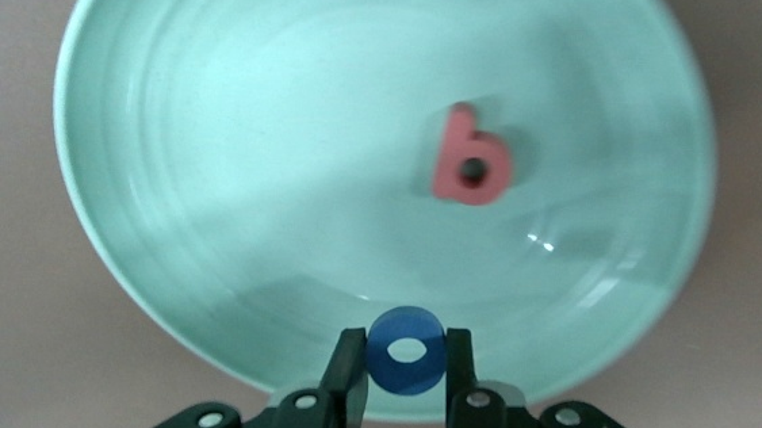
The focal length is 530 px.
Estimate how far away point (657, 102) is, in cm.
14.8
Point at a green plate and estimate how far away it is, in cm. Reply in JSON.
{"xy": [176, 100], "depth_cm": 17.0}
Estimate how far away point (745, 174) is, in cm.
17.7
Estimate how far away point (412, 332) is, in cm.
15.0
